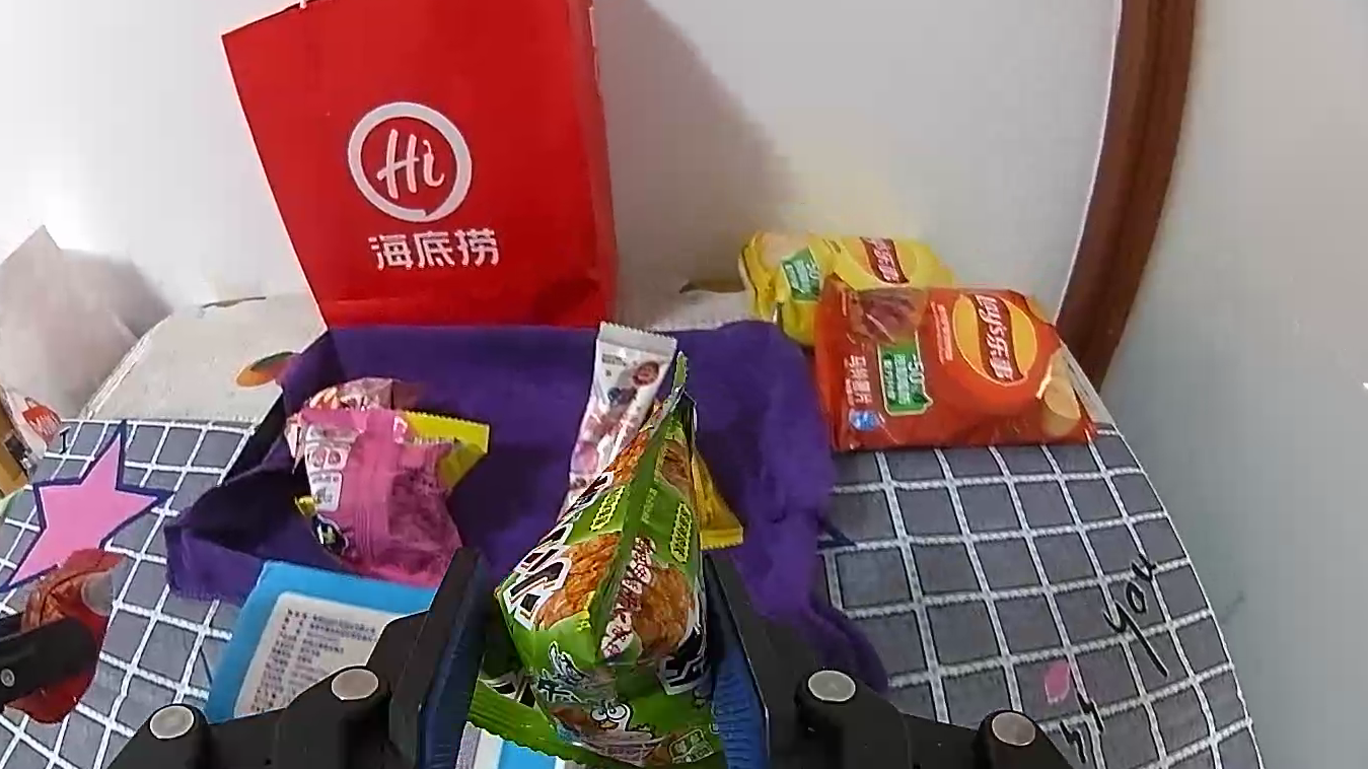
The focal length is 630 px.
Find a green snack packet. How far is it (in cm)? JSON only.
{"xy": [600, 607], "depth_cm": 8.5}
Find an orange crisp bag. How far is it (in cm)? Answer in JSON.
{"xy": [911, 364], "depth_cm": 33.1}
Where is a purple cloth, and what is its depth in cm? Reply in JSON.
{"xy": [516, 378], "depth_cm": 41.1}
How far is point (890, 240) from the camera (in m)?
0.423
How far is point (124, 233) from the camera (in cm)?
51.9
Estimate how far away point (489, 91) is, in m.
0.319
